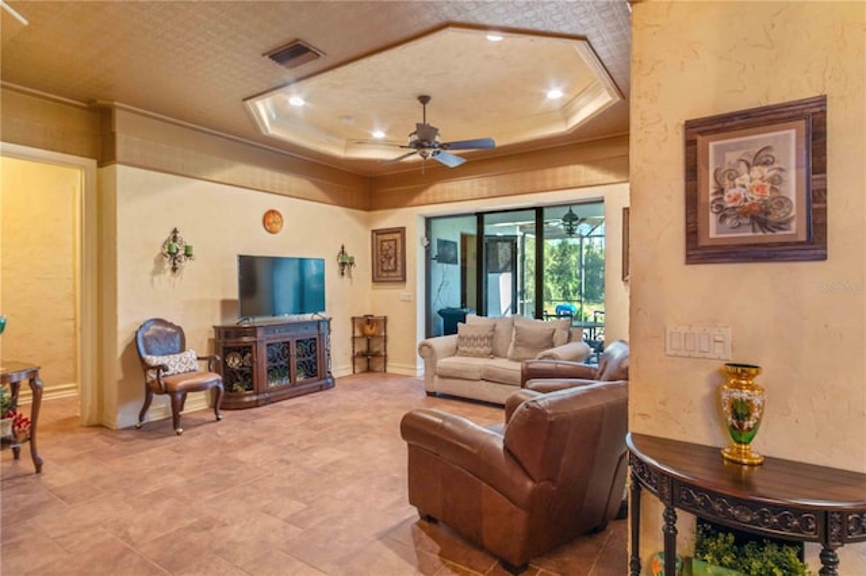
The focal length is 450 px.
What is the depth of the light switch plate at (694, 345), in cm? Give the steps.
Edge pixels: (665, 341), (731, 344)
Actual size ≈ 24.4 cm
Apparent size = sqrt((731 - 665)^2 + (344 - 341)^2) = 66 px
Depth = focal length * actual size / apparent size = 450 * 24.4 / 66 = 166.4 cm
